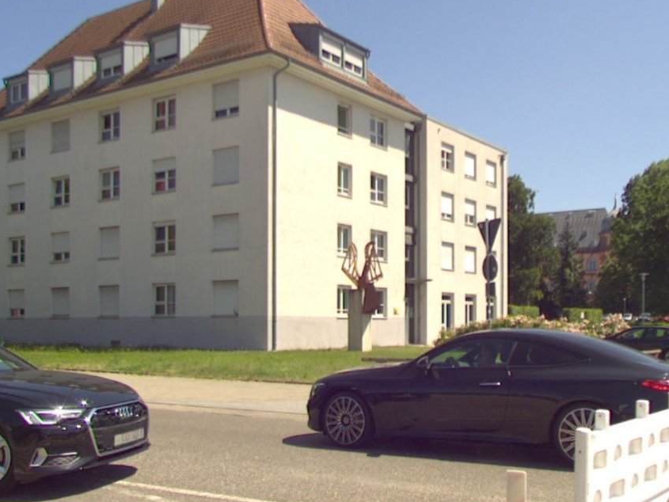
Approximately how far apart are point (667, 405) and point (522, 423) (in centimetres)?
143

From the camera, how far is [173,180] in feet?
116

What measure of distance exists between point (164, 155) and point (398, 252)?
12134 mm

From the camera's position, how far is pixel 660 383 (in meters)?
7.36

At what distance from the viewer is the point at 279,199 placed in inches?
1258

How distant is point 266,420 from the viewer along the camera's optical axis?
12615 mm

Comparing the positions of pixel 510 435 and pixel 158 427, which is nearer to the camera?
pixel 158 427

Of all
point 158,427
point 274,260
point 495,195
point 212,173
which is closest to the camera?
point 158,427

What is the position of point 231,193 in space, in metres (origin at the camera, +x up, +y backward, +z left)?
(2.27, -33.04, 4.23)

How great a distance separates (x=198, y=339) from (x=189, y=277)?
264cm

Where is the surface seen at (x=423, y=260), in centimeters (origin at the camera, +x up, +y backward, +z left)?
(-52, -4216, -479)

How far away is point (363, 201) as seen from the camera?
1457 inches

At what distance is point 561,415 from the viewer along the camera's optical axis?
7.84 m

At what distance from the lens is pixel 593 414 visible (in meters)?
7.72

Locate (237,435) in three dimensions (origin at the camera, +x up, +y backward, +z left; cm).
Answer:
(-247, -1075, 132)

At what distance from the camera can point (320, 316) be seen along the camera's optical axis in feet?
111

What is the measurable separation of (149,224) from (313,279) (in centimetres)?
808

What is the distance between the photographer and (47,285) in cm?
4007

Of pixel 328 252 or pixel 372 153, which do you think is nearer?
pixel 328 252

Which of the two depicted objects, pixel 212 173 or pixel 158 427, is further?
pixel 212 173

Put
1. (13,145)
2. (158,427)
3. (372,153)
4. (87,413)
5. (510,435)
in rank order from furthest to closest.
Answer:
(13,145)
(372,153)
(510,435)
(158,427)
(87,413)

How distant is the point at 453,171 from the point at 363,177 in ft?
31.5

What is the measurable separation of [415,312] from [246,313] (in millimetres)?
12930
